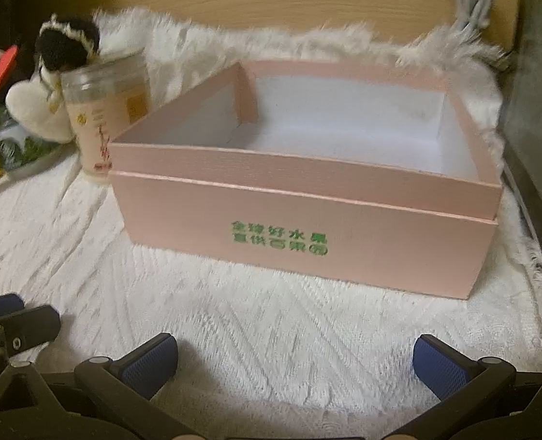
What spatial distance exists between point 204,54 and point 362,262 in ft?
0.982

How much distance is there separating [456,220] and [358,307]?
5.7 centimetres

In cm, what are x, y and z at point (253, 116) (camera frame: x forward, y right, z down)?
(33.3, -1.8, -9.9)

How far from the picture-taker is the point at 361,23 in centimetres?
33.4

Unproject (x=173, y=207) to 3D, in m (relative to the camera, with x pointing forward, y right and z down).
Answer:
(0.172, -0.048, -0.007)

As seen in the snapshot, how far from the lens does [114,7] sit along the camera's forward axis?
0.390 m

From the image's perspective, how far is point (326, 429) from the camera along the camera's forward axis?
0.353ft

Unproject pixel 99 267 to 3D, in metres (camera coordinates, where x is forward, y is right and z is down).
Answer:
(0.183, -0.095, 0.024)

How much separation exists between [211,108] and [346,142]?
0.115 metres

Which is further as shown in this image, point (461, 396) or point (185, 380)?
point (185, 380)

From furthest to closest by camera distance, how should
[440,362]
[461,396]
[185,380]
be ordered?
[185,380]
[440,362]
[461,396]

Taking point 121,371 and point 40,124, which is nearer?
point 121,371

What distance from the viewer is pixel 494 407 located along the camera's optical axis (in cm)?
6.6

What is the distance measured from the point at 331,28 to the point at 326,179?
0.284m

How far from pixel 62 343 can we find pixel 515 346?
0.680 ft

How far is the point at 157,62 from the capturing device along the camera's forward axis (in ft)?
1.191

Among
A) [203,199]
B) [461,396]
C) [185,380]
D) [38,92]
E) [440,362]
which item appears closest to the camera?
[461,396]

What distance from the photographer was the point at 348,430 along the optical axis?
0.351 ft

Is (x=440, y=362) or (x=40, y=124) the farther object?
(x=40, y=124)

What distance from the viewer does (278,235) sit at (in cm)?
16.2

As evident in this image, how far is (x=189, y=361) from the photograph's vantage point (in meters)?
0.134

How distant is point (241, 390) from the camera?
4.84 inches

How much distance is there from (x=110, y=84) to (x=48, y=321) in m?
0.168
